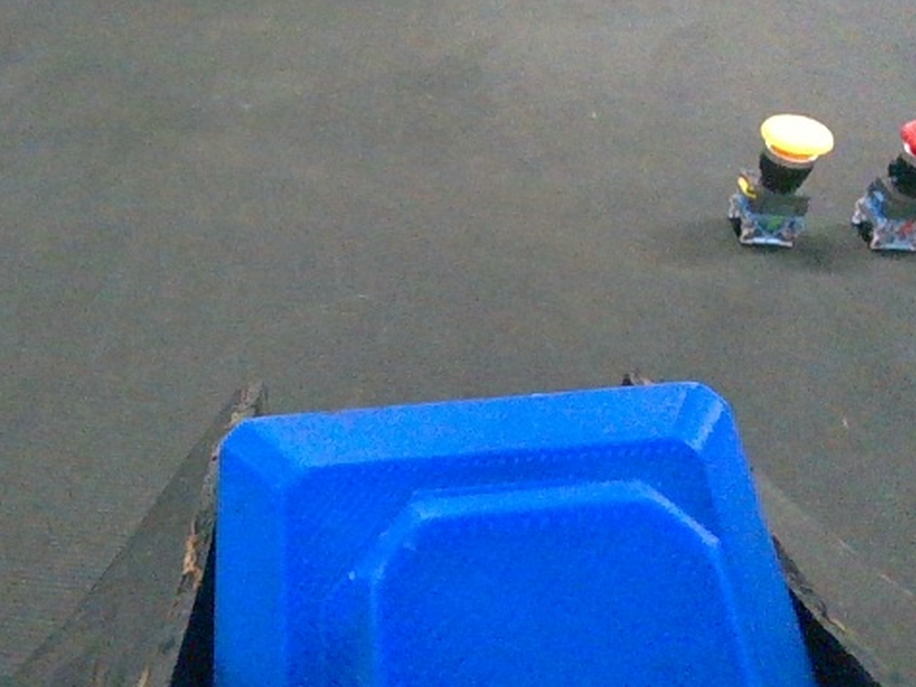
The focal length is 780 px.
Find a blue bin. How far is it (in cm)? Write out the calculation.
Pixel: (573, 537)
Endpoints: (218, 535), (768, 535)
Apparent size = 768 − 218 = 550 px
Real size ≈ 4.7 cm
Distance from the camera = focal length × real size / apparent size = 780 × 4.7 / 550 = 6.7 cm
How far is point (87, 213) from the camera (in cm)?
52.4
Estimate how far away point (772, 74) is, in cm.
69.0
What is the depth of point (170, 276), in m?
0.473
